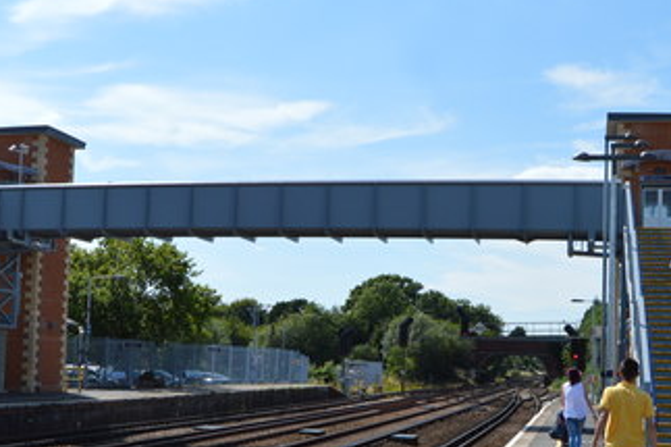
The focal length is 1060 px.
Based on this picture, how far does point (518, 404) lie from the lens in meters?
53.6

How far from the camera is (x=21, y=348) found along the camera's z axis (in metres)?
37.0

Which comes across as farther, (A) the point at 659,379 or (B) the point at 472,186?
(B) the point at 472,186

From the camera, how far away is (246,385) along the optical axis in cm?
5303

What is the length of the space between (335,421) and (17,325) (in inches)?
467

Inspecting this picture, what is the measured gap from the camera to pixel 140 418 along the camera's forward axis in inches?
1313

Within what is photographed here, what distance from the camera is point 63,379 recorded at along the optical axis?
127 feet

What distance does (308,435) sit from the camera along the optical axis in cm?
2677

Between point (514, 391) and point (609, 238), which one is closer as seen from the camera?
point (609, 238)

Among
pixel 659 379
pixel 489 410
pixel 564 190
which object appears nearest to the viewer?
pixel 659 379

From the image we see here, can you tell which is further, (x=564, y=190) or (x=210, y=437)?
(x=564, y=190)

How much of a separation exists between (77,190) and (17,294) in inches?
178

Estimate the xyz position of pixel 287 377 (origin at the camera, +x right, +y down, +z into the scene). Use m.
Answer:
(-2.82, 9.05, 61.79)

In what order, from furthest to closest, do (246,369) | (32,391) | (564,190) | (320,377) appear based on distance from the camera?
(320,377), (246,369), (32,391), (564,190)

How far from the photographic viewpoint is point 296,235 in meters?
33.3

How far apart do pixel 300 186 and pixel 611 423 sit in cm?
2368

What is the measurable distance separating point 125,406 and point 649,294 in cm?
1660

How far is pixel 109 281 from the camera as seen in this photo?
65.2 metres

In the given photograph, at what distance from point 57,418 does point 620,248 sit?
1646cm

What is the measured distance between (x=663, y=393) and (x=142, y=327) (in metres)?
47.9

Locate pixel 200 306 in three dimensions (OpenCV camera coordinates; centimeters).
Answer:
(-836, 514, 6494)

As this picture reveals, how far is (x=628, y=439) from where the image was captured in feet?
30.7

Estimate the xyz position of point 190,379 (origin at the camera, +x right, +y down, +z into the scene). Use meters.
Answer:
(-7.41, 7.93, 53.24)
